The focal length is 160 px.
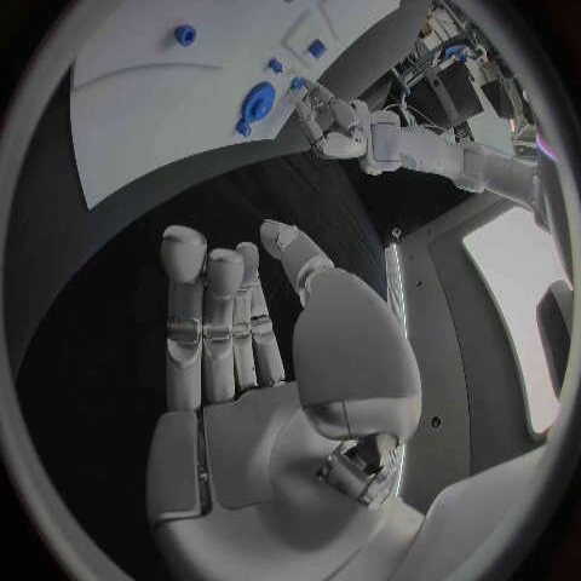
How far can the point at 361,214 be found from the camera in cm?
211.3

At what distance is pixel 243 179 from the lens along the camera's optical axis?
854 mm

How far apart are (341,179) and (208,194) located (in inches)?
75.00

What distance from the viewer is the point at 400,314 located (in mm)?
1804

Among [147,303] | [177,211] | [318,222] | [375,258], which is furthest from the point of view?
[375,258]

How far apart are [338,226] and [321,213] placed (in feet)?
0.833

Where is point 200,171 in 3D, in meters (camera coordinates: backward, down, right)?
(-0.238, -0.171, -0.153)

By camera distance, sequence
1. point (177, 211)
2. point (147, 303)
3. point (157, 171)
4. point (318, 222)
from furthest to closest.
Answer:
1. point (318, 222)
2. point (177, 211)
3. point (147, 303)
4. point (157, 171)

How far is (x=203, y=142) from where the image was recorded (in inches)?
7.21

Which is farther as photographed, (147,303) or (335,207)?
(335,207)

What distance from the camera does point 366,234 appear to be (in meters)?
2.025

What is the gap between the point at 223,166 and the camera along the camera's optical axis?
287mm

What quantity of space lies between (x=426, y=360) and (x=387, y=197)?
201.5 centimetres

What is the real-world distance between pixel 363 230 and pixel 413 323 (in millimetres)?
1156

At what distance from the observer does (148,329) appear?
1.277 ft

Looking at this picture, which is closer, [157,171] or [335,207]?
[157,171]

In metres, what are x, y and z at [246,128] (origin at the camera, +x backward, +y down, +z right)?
(-0.208, -0.208, -0.064)

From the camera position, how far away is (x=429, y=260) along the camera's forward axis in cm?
180.1

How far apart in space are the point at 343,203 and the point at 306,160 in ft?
1.970

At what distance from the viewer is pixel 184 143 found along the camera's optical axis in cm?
15.5

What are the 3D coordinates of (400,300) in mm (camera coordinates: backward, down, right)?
(-1917, 114, 1562)

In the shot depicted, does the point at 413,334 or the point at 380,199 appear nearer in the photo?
the point at 413,334

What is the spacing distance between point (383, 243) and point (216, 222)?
2.954m
